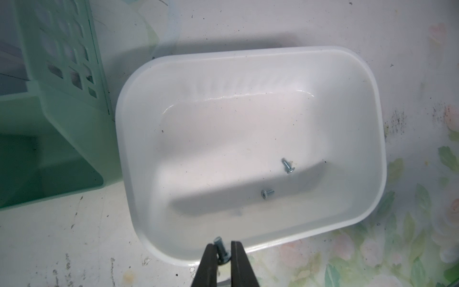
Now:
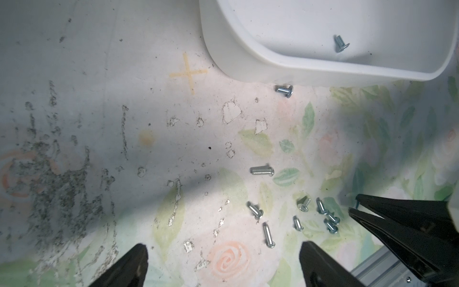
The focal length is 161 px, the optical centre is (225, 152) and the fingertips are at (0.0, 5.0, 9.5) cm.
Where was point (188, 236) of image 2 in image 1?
out of view
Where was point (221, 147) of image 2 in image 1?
[186, 272]
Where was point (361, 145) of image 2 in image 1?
[329, 242]
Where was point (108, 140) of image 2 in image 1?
[102, 284]
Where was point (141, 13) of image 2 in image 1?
[119, 194]
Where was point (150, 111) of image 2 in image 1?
[129, 257]
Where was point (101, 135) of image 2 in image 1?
[98, 281]
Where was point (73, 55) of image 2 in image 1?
[78, 234]
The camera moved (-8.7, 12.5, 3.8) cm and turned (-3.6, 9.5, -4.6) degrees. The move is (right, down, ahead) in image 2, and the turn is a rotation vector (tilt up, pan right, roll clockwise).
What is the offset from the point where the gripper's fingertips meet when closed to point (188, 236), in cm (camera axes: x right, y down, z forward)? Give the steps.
Match in image 1: out of view, so can't triangulate
Depth by eye ≈ 15.3 cm
Right of the camera ≈ -3.5 cm
Down from the camera ≈ 7.5 cm
Offset = (right, down, depth) - fingertips = (-3.5, 7.5, 15.3) - (0.0, 5.0, 9.5) = (-3.5, 2.5, 5.8) cm
Would closing now pinch that exact spot? no
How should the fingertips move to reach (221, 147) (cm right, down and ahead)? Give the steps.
Match in image 1: (186, 272)
Lens distortion: small, but non-square pixels can throw off triangulation
Depth by eye ≈ 15.7 cm
Right of the camera = (x - centre x) · depth / focal length = (221 - 225) · 15.7 / 161 = -0.4 cm
Down from the camera = (y - centre y) · depth / focal length = (147 - 152) · 15.7 / 161 = -0.5 cm
Offset = (right, down, depth) - fingertips = (-0.4, -0.5, 15.7) - (0.0, 5.0, 9.5) = (-0.4, -5.5, 6.2) cm
Would closing now pinch that exact spot? no
